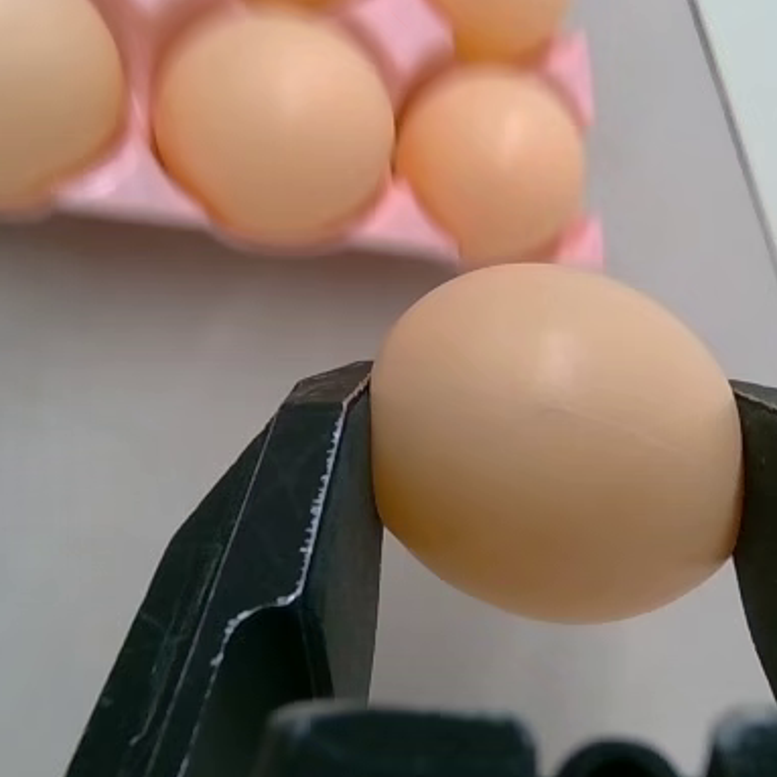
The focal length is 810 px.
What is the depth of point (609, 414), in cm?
8.1
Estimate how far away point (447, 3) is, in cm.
16.3
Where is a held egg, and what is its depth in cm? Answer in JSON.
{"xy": [556, 441], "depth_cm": 8.0}
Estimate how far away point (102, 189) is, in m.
0.12
